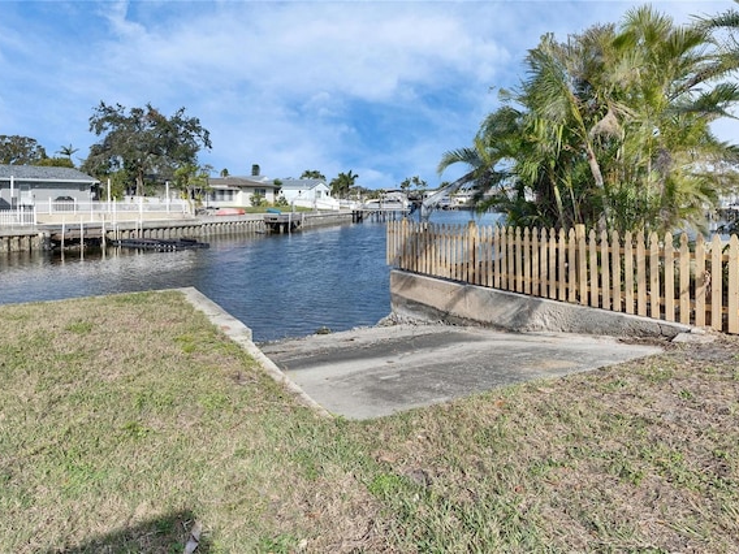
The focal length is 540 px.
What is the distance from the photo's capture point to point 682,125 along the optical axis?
8.23 meters

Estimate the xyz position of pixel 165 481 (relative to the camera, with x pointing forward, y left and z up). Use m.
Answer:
(2.94, 1.10, -1.11)

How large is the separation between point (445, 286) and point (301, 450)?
267 inches

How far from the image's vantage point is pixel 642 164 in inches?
321

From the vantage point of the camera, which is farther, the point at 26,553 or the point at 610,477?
the point at 610,477

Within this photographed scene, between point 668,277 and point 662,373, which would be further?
point 668,277

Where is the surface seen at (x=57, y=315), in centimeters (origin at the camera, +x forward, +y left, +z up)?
(753, 429, -53)

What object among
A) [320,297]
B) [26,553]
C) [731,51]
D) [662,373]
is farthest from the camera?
[320,297]

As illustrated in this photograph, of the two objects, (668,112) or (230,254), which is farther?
(230,254)

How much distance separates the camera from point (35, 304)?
851 cm

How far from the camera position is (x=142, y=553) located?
238 cm

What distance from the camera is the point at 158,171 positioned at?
62.1 metres

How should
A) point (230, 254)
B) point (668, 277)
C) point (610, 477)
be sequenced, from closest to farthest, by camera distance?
point (610, 477)
point (668, 277)
point (230, 254)

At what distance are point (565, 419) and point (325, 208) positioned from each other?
7311 centimetres

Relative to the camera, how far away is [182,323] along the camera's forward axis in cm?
699

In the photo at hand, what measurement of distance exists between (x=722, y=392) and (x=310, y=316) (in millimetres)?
10867

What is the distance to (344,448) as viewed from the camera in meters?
3.30

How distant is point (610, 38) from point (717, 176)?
3.21 m

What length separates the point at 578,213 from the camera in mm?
8895

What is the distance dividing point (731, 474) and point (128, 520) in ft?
9.97

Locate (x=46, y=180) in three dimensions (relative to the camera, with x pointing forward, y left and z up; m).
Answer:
(41.08, 24.28, 7.28)

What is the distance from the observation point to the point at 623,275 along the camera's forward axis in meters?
7.08

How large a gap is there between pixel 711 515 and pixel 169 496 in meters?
2.61
